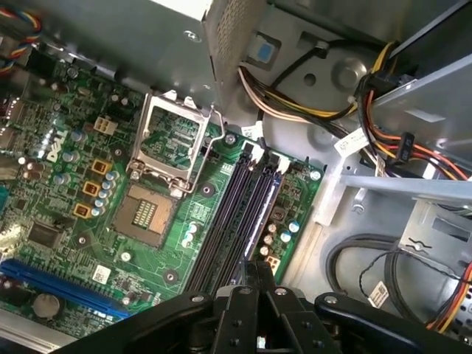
Give your best guess for how wide the processor socket is.
=> 4.0cm
Tell me how far into the scene the ram sits, measured from the camera.
=> 20.3cm
